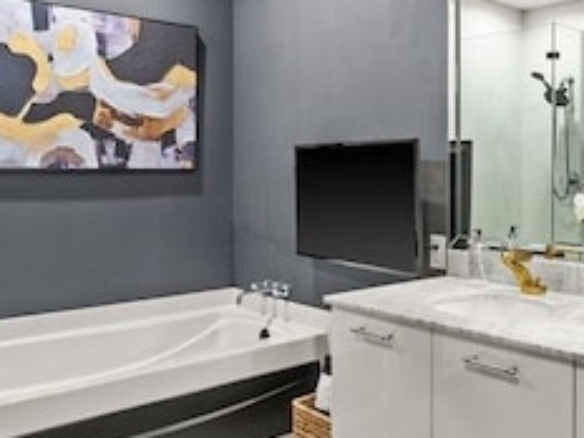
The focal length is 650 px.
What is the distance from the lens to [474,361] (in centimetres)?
173

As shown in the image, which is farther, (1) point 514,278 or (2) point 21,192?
(2) point 21,192

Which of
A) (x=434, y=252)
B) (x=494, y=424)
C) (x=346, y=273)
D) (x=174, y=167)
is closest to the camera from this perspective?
(x=494, y=424)

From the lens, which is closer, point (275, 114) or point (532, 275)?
point (532, 275)

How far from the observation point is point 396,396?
79.9 inches

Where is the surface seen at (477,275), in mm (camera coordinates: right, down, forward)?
(737, 222, 2487)

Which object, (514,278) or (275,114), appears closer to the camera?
(514,278)

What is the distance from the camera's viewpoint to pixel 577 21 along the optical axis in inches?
80.2

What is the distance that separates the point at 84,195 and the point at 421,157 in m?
1.82

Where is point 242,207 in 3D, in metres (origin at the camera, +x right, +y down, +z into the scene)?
(-0.23, -0.08, 4.01)

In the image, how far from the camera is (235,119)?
159 inches

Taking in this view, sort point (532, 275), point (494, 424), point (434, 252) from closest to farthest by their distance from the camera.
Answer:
point (494, 424) → point (532, 275) → point (434, 252)

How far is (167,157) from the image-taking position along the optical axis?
382 centimetres

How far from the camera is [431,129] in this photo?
2688 mm

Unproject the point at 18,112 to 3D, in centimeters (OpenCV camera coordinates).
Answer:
(-121, -53, 347)

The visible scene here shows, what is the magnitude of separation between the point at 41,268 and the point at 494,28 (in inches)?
97.6

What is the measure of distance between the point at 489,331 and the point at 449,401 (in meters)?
0.27

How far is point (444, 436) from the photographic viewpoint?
185 cm

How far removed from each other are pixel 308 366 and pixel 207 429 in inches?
21.1

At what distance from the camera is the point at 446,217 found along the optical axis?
8.50ft

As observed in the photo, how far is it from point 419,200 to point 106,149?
177cm

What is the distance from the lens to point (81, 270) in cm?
370

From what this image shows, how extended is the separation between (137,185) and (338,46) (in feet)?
4.42
